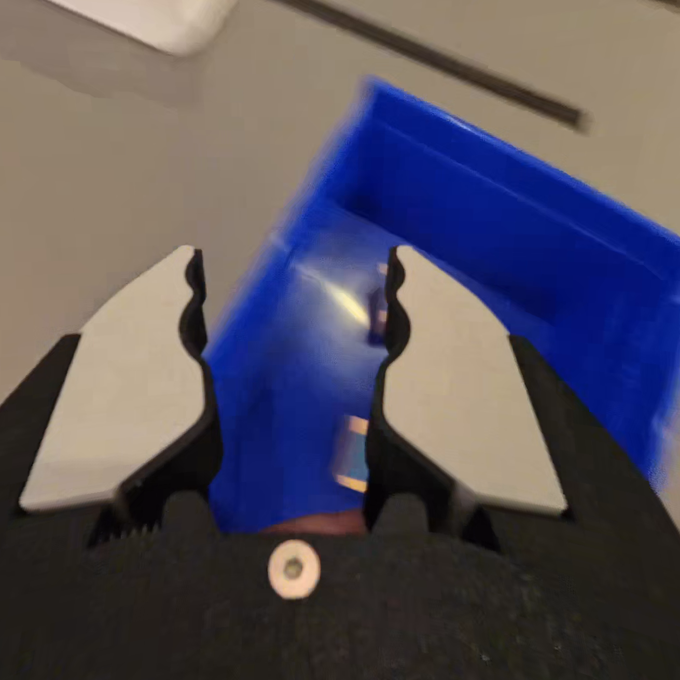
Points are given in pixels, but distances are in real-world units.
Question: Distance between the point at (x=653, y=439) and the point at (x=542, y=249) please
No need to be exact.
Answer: I'd say 12 centimeters.

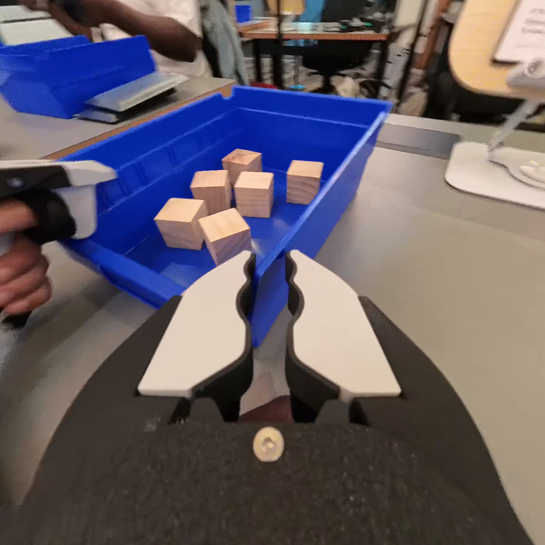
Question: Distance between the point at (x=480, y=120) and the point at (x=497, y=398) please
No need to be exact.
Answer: I'd say 167 centimeters.

